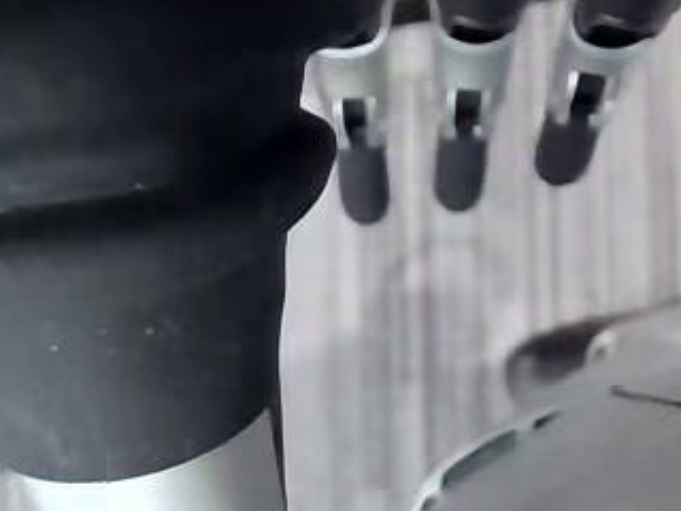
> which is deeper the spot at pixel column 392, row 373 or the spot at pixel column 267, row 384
spot at pixel column 392, row 373
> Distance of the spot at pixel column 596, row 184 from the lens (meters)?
0.503
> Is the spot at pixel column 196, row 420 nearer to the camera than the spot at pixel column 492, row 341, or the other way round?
spot at pixel column 196, row 420
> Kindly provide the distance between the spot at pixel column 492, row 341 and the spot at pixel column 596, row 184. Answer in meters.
0.153
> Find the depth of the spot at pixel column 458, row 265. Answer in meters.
0.531
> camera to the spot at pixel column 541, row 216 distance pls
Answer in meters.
0.513
